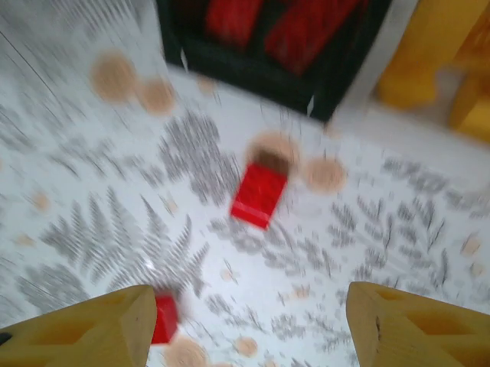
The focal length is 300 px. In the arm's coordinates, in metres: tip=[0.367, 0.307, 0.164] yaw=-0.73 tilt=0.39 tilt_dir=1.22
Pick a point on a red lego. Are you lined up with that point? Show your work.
Red lego: at (260, 195)
Where the gripper would land: (276, 213)
Gap right in the picture ~ -0.010 m
Gap up in the picture ~ 0.017 m
Picture right, in the arm's axes = (cos(yaw), sin(yaw)) = (cos(-0.73), sin(-0.73)) = (0.745, -0.667)
Picture up, in the arm's axes = (-sin(yaw), cos(yaw)) = (0.667, 0.745)
Move = gap right * picture right + gap up * picture up = -0.010 * (0.745, -0.667) + 0.017 * (0.667, 0.745) = (0.004, 0.019) m
New position = tip + move = (0.367, 0.307) + (0.004, 0.019) = (0.371, 0.326) m
Length of the move = sqrt(0.004**2 + 0.019**2) = 0.019 m
Lined up (within 0.02 m)? 0.019 < 0.02, so yes
